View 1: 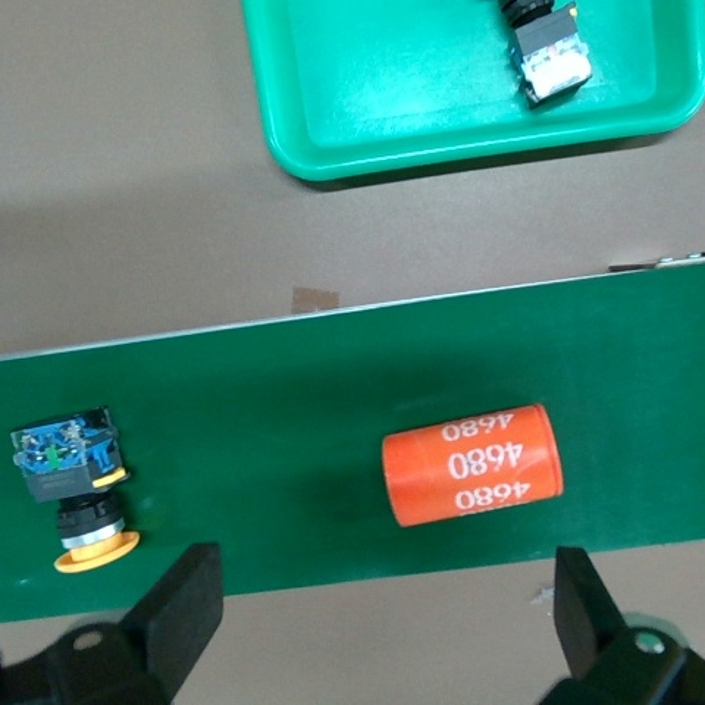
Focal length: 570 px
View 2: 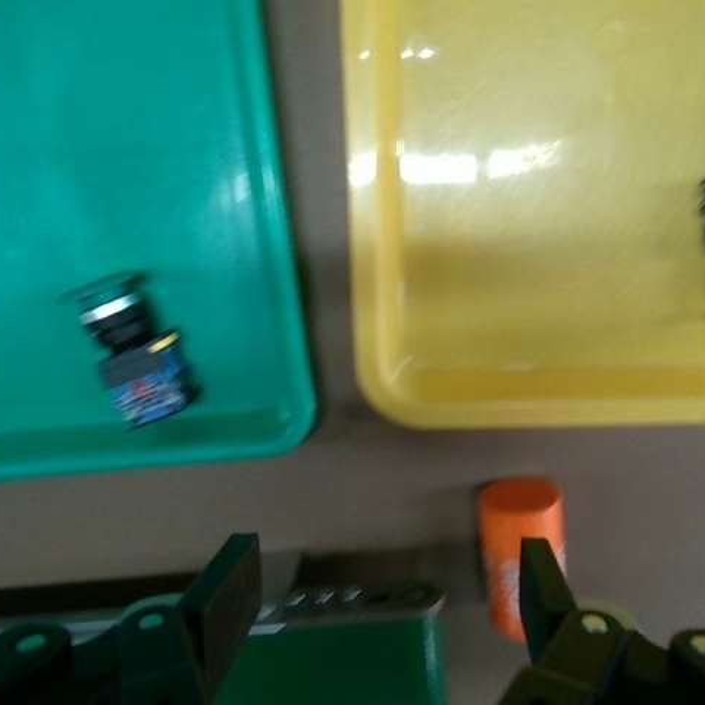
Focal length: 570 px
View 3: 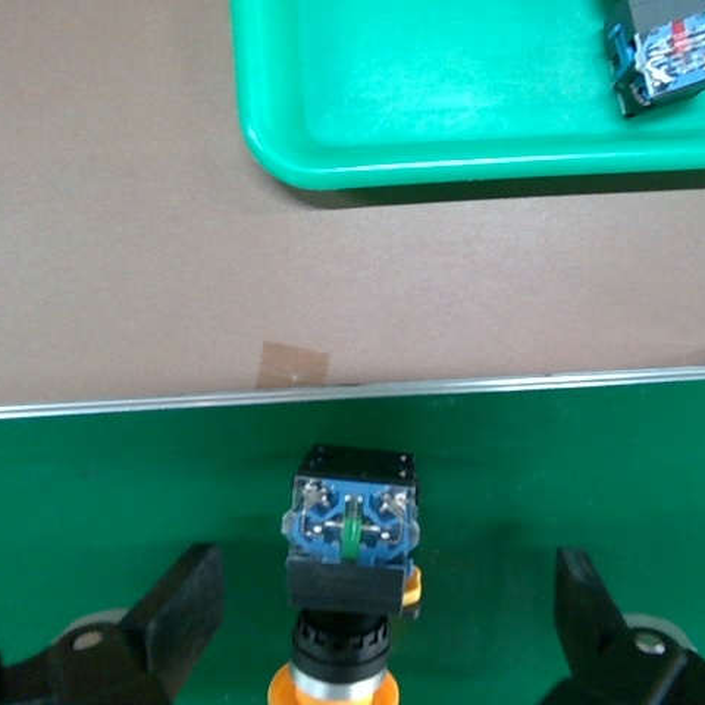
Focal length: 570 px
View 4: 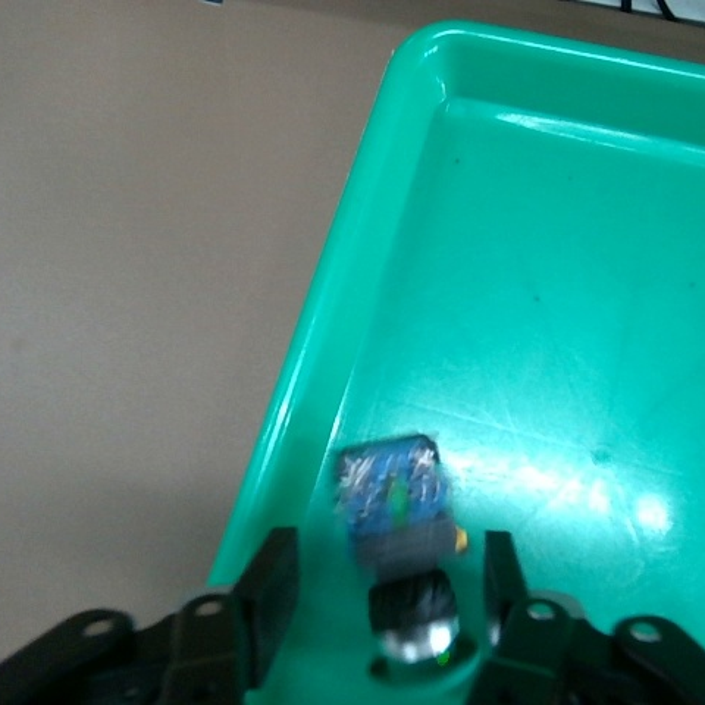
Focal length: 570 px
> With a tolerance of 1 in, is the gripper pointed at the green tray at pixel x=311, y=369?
no
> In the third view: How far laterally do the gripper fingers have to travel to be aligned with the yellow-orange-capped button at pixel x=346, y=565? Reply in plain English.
My estimate is 0.4 in left.
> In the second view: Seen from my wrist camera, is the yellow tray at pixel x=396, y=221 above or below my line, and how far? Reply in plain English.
You need 4.5 in up.
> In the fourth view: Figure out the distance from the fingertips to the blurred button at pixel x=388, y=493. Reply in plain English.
Looks like 1.0 in.
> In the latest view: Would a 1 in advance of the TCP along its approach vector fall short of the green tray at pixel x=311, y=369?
yes
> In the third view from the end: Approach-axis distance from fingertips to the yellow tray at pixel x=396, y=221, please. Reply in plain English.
Something like 6.0 in.
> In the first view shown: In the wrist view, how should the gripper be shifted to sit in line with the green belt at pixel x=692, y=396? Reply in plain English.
Adjust 5.8 in right and 0.9 in up.
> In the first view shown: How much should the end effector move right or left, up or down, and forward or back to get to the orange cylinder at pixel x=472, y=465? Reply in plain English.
1.1 in right, 0.1 in up and 3.2 in forward in the gripper frame.
